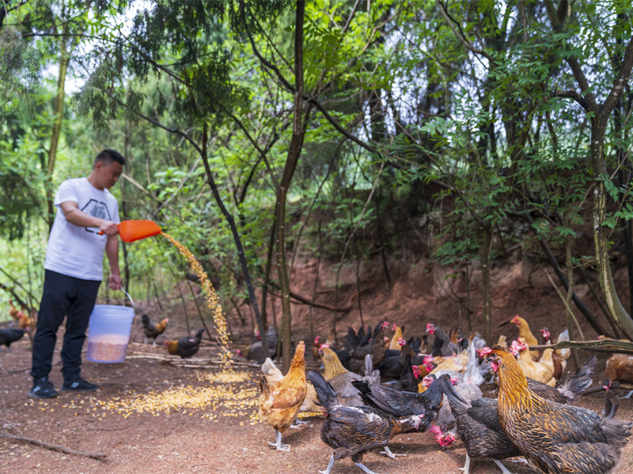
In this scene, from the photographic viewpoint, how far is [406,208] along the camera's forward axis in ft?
24.9

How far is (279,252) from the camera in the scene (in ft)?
13.8

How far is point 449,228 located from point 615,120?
179cm

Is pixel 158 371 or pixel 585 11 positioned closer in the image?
pixel 585 11

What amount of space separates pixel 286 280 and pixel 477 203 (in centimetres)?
185

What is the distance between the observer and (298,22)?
12.0 ft

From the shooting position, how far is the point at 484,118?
324cm

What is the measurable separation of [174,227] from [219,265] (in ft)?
5.43

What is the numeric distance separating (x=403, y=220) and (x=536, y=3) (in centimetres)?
374

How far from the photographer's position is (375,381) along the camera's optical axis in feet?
12.1

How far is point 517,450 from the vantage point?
2615mm

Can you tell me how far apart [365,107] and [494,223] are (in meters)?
1.89

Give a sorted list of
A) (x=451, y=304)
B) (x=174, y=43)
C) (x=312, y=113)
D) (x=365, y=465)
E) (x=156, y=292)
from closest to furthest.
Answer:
(x=365, y=465) < (x=174, y=43) < (x=312, y=113) < (x=451, y=304) < (x=156, y=292)

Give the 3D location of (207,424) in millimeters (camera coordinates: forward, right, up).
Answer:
(3620, -889, -1534)

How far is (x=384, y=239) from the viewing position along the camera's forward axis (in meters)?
8.04

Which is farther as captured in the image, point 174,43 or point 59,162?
point 59,162

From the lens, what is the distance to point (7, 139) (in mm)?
7565

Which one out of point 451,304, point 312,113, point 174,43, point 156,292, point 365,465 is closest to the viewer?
point 365,465

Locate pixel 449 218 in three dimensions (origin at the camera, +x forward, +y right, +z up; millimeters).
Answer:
(6470, 1896, 266)

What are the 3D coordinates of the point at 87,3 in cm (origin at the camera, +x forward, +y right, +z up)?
(350, -182, 186)

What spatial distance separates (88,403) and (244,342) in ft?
10.7

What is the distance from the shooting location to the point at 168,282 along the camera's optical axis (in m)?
10.6

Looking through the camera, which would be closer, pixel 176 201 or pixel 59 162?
pixel 176 201
